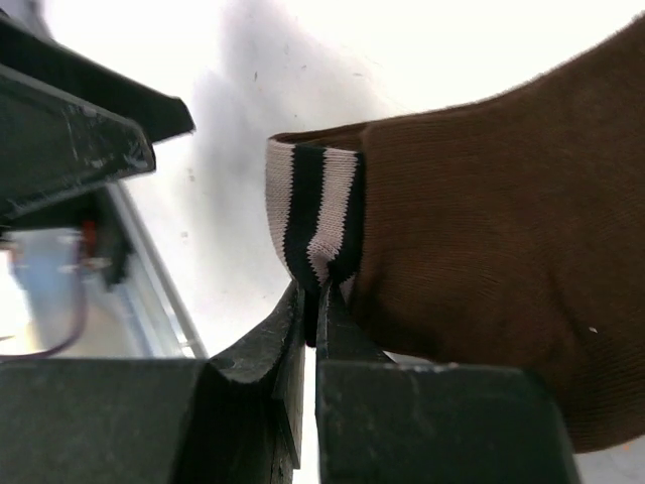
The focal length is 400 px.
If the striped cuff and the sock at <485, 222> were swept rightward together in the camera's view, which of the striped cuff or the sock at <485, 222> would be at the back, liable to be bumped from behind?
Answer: the striped cuff
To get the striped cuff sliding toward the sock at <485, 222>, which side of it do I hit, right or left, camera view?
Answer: left
